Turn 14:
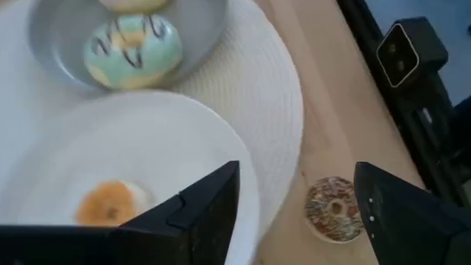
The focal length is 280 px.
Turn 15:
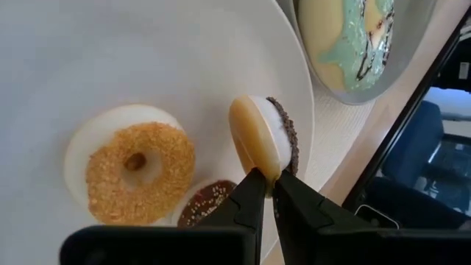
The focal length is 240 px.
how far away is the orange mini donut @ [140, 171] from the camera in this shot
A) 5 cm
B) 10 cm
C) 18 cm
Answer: B) 10 cm
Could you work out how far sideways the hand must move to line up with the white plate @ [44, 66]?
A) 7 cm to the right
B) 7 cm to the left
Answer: B) 7 cm to the left
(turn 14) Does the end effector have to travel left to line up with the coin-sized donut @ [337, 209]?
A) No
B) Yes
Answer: A) No
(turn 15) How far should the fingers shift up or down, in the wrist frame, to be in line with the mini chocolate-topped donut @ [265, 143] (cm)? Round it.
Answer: 2 cm up
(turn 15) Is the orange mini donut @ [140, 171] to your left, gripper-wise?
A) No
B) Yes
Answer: B) Yes
